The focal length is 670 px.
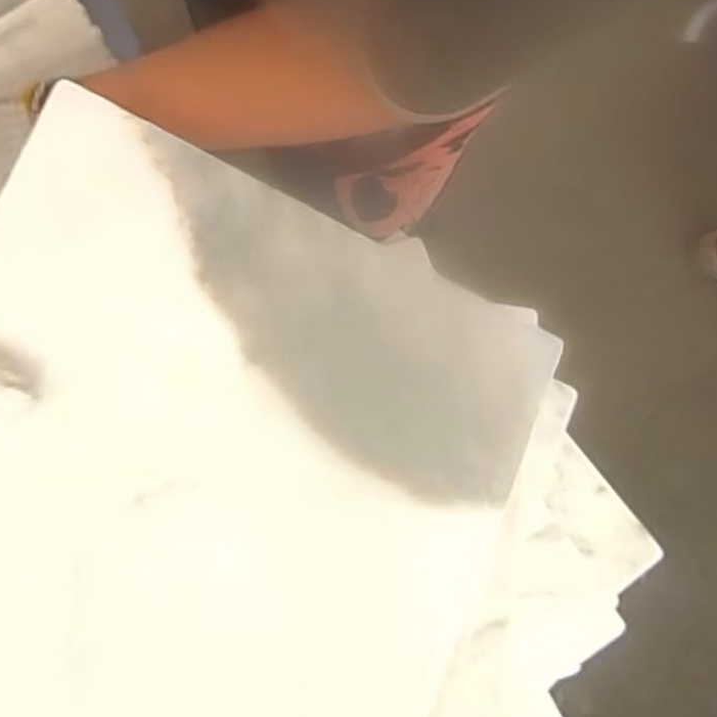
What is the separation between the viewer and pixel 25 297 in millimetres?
278

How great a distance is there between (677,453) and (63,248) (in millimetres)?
1197

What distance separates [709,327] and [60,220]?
126.3 cm

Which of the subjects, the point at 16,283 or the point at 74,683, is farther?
the point at 74,683

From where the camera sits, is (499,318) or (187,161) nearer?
(187,161)

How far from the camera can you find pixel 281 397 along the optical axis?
0.332 m

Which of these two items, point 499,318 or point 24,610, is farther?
point 499,318

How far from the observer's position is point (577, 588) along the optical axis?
19.74 inches

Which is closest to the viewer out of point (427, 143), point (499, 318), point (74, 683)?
point (74, 683)

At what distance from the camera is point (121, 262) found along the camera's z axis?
29.6 centimetres

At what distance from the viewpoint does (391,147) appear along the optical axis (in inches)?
22.21

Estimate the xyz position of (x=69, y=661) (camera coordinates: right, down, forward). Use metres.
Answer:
(-0.129, 0.133, 0.303)

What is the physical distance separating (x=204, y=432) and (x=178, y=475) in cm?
2.3

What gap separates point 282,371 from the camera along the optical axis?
33.1 cm

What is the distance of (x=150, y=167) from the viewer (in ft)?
0.962

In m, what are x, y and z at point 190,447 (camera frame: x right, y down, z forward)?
(-0.079, 0.040, 0.315)

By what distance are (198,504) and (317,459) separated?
2.48 inches

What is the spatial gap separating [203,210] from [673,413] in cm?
115.0

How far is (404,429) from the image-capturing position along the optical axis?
0.370 meters

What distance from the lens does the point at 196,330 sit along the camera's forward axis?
12.19 inches

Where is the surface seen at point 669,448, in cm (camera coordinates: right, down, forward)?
(52.9, 14.6, 125.2)

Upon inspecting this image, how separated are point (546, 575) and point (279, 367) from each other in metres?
0.267

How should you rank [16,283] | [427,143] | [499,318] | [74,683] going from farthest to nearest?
[427,143] → [499,318] → [74,683] → [16,283]
